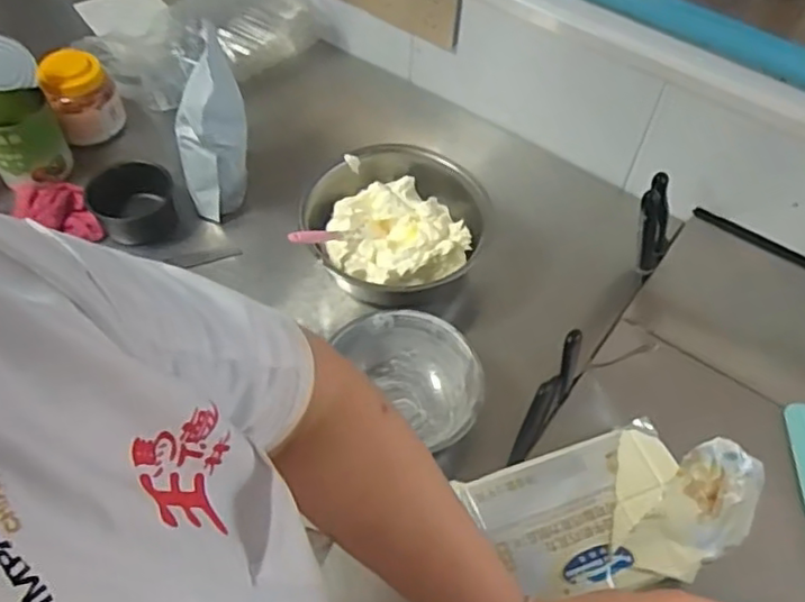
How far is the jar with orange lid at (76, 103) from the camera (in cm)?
109.0
